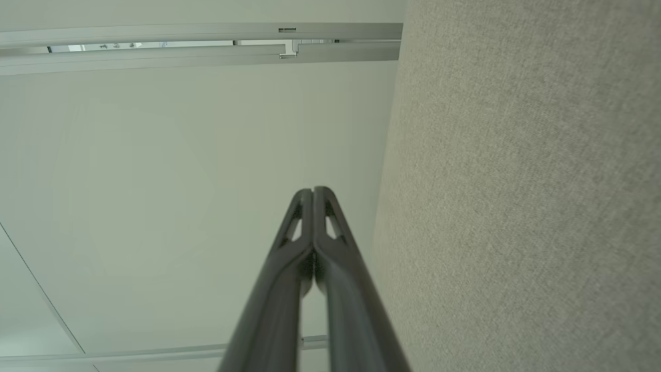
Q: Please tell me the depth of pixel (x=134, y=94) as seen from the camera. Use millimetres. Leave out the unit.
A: 660
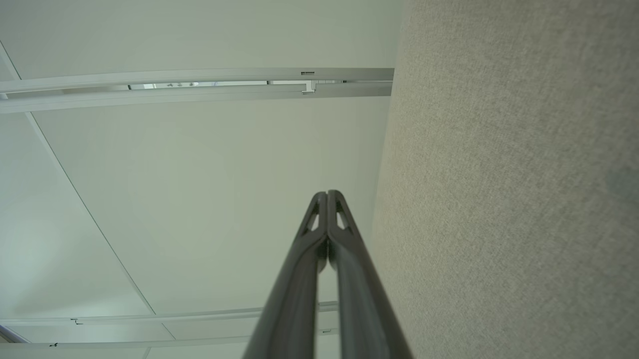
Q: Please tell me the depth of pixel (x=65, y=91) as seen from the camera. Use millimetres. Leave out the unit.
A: 645
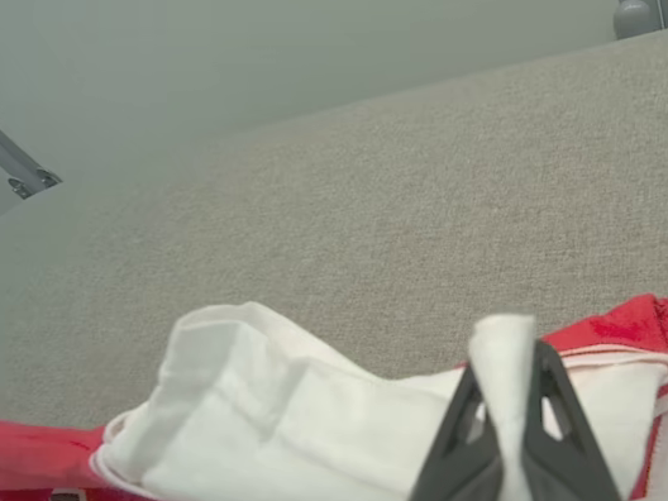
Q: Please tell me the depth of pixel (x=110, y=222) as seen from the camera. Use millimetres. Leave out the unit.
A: 508
